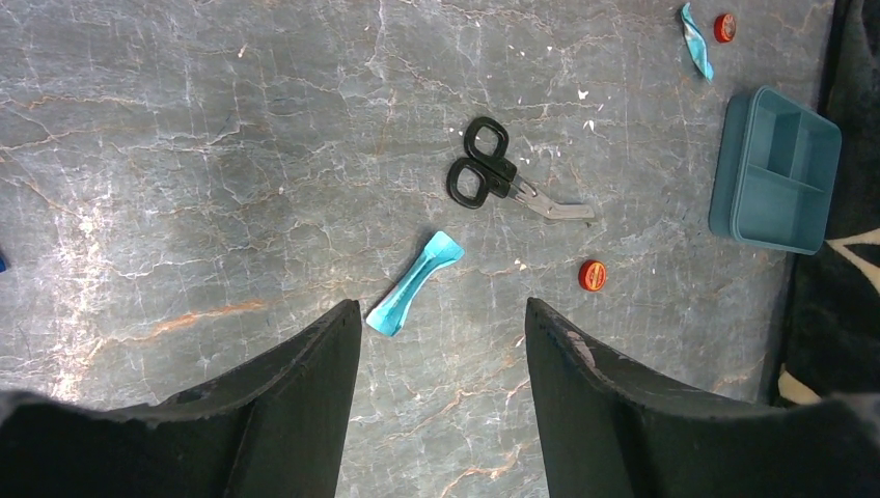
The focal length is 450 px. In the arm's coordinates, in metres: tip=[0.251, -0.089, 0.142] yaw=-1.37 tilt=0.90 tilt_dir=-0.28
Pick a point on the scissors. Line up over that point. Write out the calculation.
Scissors: at (499, 181)
Where the gripper would land: (327, 261)
Offset right in the image ≈ 0.121 m
Offset up in the image ≈ 0.048 m
Image right, in the arm's axes = (cos(yaw), sin(yaw)) = (cos(-1.37), sin(-1.37)) = (0.199, -0.980)
Image up, in the arm's axes = (-sin(yaw), cos(yaw)) = (0.980, 0.199)
Move = offset right · image right + offset up · image up = 0.121 · (0.199, -0.980) + 0.048 · (0.980, 0.199) = (0.071, -0.109) m
Goal = tip + move = (0.251, -0.089) + (0.071, -0.109) = (0.322, -0.198) m
Length of the move = √(0.071² + (-0.109)²) = 0.130 m
Lined up before the move (within 0.02 m)? 0.130 ≥ 0.02, so no
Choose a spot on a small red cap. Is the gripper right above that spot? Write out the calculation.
Small red cap: at (590, 277)
Where the gripper would land: (327, 261)
Offset right in the image ≈ 0.217 m
Offset up in the image ≈ -0.029 m
Image right, in the arm's axes = (cos(yaw), sin(yaw)) = (cos(-1.37), sin(-1.37)) = (0.199, -0.980)
Image up, in the arm's axes = (-sin(yaw), cos(yaw)) = (0.980, 0.199)
Move = offset right · image right + offset up · image up = 0.217 · (0.199, -0.980) + (-0.029) · (0.980, 0.199) = (0.015, -0.218) m
Goal = tip + move = (0.251, -0.089) + (0.015, -0.218) = (0.266, -0.307) m
Length of the move = √(0.015² + (-0.218)²) = 0.219 m
Lined up (within 0.02 m)? 0.219 ≥ 0.02, so no
